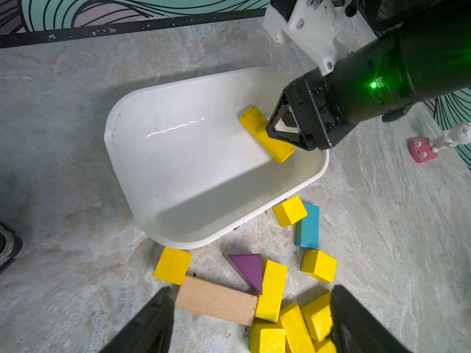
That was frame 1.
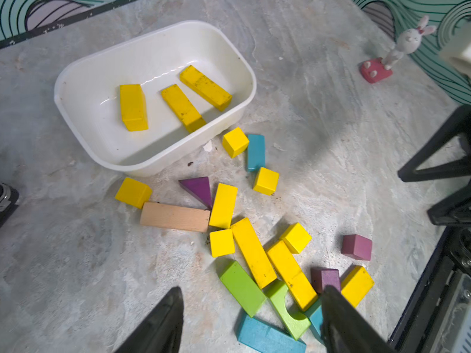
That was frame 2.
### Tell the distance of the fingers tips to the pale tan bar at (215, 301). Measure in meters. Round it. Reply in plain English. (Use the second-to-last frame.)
Measured at the fingertips, my distance to the pale tan bar at (215, 301) is 0.15m.

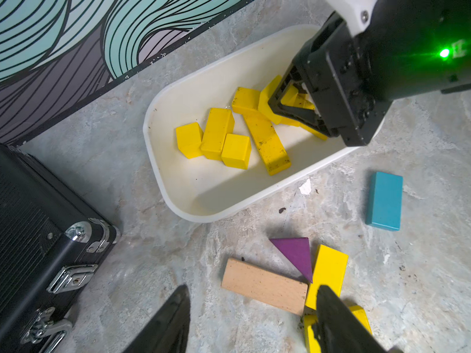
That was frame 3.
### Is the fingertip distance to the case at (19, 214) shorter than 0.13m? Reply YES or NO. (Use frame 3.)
NO

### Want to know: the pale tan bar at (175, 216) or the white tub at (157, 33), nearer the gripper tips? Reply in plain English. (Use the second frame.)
Between the pale tan bar at (175, 216) and the white tub at (157, 33), the end effector is closest to the pale tan bar.

